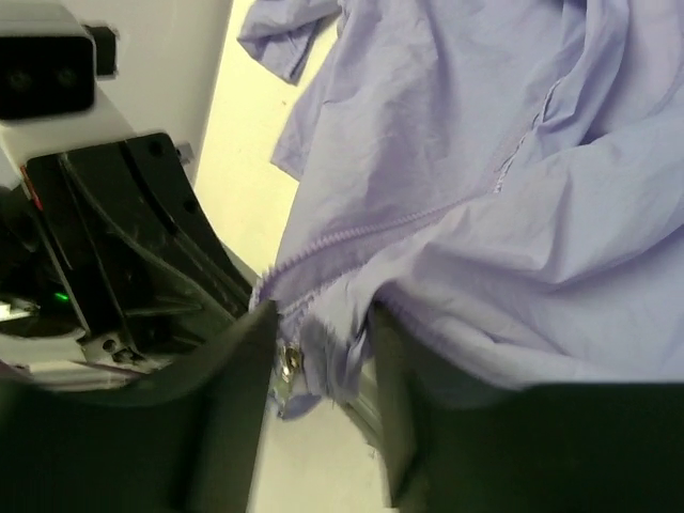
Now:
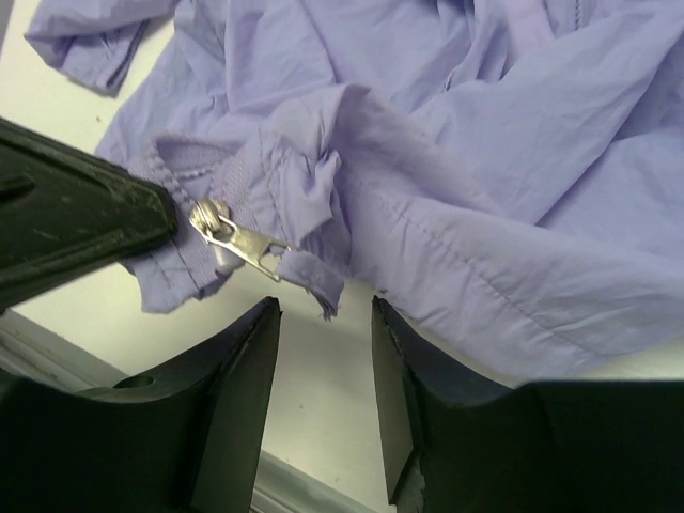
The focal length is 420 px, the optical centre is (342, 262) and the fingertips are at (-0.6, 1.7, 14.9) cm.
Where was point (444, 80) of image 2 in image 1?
[543, 97]
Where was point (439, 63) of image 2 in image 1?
[549, 73]
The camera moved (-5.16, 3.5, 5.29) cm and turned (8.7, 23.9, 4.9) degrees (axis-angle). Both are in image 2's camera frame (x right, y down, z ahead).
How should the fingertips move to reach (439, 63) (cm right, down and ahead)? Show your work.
Same point in image 1: (549, 73)
Lens distortion: small
Without the rotation = (549, 73) rotated by (-8.7, -23.9, -4.9) degrees = (342, 152)
Shift in x = 342 - 439 = -97 px
Pixels from centre = 342 - 342 = 0 px
Depth = (focal length · move right - pixels from centre · move ahead) / shift = (420 · (-5.16) - 0 · 5.29) / (-97) = (-2167.2 - 0) / (-97) = -2167.2 / (-97) = 22.3 cm
Right of the camera = (x - centre x) · depth / focal length = (439 - 342) · 22.3 / 420 = 5.2 cm
Down from the camera = (y - centre y) · depth / focal length = (63 - 262) · 22.3 / 420 = -10.6 cm
From the fingertips = (right, down, depth) - fingertips = (5.2, -10.6, 22.3) - (-0.6, 1.7, 14.9) = (5.8, -12.3, 7.4) cm
Between the fingers? no
